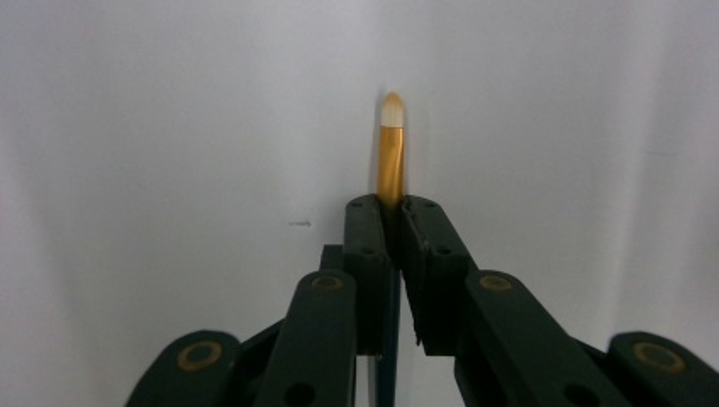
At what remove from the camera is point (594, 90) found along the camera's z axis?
101mm

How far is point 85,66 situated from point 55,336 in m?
0.087

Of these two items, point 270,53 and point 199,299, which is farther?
point 199,299

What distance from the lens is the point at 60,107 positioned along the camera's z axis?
0.097m

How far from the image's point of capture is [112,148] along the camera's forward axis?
101 mm

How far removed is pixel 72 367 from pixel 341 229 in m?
0.103

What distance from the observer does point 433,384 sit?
5.12 inches

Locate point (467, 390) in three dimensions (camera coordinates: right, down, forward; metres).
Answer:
(0.019, 0.033, 0.064)

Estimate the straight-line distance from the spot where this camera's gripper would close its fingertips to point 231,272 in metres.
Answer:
0.050

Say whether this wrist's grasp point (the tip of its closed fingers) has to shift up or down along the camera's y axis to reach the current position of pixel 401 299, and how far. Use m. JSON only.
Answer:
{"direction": "down", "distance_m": 0.022}

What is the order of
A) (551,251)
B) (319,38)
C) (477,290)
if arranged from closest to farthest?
(477,290) → (319,38) → (551,251)

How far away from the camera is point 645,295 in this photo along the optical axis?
12.2cm

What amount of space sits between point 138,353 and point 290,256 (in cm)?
6.3

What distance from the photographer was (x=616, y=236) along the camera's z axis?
0.379ft

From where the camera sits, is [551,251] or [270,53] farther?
[551,251]

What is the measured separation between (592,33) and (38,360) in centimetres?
19.5

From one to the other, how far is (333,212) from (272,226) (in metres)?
0.019

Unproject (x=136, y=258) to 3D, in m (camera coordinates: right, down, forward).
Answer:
(-0.067, 0.017, 0.111)

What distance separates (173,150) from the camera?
102mm

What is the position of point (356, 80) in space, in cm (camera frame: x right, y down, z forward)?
(-0.1, -3.3, 9.8)

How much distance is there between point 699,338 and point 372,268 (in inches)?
5.43

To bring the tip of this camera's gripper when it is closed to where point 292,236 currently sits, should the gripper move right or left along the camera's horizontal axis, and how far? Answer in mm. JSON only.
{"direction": "left", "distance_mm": 29}

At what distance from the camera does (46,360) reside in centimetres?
12.1

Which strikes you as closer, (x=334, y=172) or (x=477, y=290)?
(x=477, y=290)

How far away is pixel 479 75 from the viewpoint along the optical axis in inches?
3.90

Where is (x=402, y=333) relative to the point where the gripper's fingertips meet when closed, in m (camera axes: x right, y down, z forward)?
(0.005, 0.034, 0.003)

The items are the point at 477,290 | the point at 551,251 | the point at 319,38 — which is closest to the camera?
the point at 477,290
